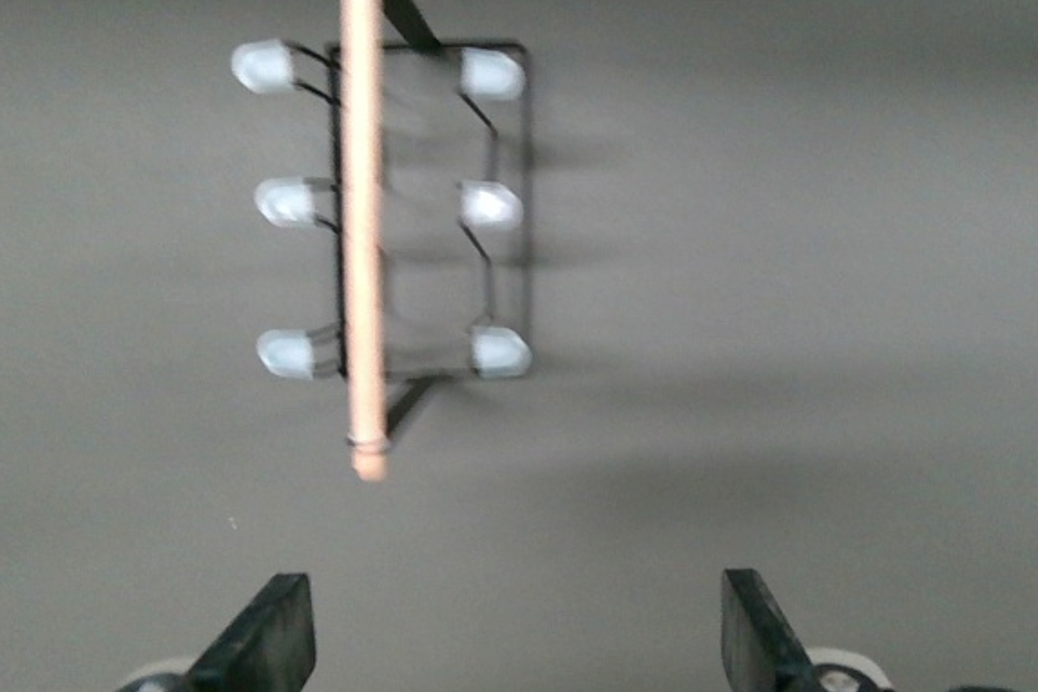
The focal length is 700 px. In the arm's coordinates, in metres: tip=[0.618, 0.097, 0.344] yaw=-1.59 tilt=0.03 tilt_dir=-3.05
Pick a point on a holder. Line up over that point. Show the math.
Holder: at (403, 218)
Going straight down, the gripper lands at: (548, 379)
Error right in the picture ≈ -0.099 m
Error up in the picture ≈ 0.117 m
Picture right, in the arm's axes = (cos(yaw), sin(yaw)) = (cos(-1.59), sin(-1.59)) = (-0.019, -1.000)
Picture up, in the arm's axes = (-sin(yaw), cos(yaw)) = (1.000, -0.019)
Move = error right · picture right + error up · picture up = -0.099 · (-0.019, -1.000) + 0.117 · (1.000, -0.019) = (0.119, 0.097) m
New position = tip + move = (0.618, 0.097) + (0.119, 0.097) = (0.737, 0.194) m
Distance to move = √(0.119² + 0.097²) = 0.154 m
Already lined up (within 0.02 m)? 0.154 ≥ 0.02, so no
